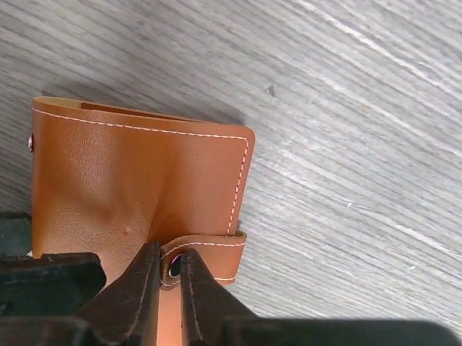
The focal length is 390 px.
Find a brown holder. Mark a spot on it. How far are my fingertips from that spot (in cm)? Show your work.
Where the fingertips would meet: pixel (169, 256), depth ≈ 14.9 cm
Brown holder: pixel (125, 178), depth ≈ 14.0 cm
Forward = object depth - fingertip depth = 14.0 - 14.9 = -0.9 cm
Right of the fingertips ≈ -1.5 cm
Down from the fingertips ≈ -2.9 cm
Total distance = √(forward² + right² + down²) = √((-0.9)² + (-1.5)² + (-2.9)²) = 3.4 cm
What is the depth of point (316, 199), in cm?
15.9
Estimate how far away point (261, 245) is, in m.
0.168
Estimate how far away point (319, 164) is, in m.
0.152
